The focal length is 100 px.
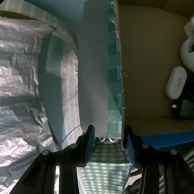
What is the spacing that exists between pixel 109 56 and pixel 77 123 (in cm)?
63.6

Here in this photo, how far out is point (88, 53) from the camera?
0.667ft

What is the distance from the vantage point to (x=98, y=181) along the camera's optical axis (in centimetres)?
65.1

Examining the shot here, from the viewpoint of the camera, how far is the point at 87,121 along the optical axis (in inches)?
8.81

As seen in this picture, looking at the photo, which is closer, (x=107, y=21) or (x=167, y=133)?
(x=167, y=133)

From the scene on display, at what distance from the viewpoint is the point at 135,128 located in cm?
13.8

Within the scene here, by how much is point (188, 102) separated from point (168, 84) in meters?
0.058

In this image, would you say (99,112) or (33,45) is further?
(33,45)

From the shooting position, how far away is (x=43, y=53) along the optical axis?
1.213 feet

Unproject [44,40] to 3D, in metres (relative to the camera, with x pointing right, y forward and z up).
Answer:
(-0.253, 0.350, 0.264)

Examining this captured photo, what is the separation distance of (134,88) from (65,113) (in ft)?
1.633

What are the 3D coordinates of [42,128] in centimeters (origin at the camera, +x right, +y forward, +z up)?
(-17.4, 26.0, -9.4)

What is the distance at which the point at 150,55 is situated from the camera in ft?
0.553

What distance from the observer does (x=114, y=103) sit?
20.4cm

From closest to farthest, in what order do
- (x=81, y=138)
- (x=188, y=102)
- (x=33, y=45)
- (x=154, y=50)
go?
(x=81, y=138)
(x=188, y=102)
(x=154, y=50)
(x=33, y=45)

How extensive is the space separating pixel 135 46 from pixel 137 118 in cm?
15.2

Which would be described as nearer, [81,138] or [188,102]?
[81,138]

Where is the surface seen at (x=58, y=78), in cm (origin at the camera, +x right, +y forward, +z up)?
(-21.4, 49.8, 10.4)

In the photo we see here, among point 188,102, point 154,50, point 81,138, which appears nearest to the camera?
point 81,138

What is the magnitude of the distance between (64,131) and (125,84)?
521mm

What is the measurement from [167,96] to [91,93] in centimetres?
16.4

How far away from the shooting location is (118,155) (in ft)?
2.149

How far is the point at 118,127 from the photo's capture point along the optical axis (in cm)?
20.8
